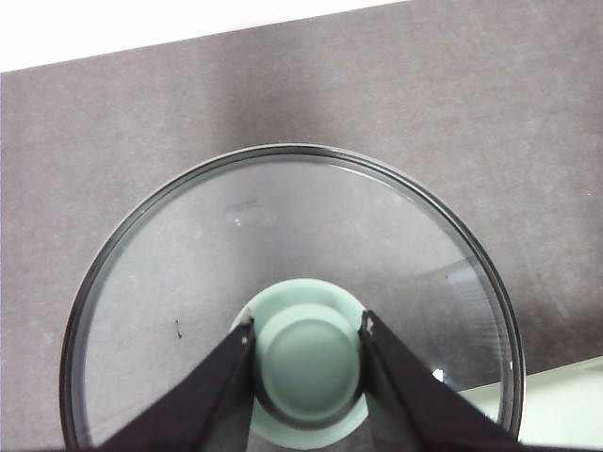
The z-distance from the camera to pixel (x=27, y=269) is 36.5cm.
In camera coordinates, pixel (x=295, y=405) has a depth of 10.2cm.
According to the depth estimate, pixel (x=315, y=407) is 10.1cm from the camera.
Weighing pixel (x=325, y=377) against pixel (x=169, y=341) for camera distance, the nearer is pixel (x=325, y=377).
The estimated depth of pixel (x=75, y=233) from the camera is 37.5cm.
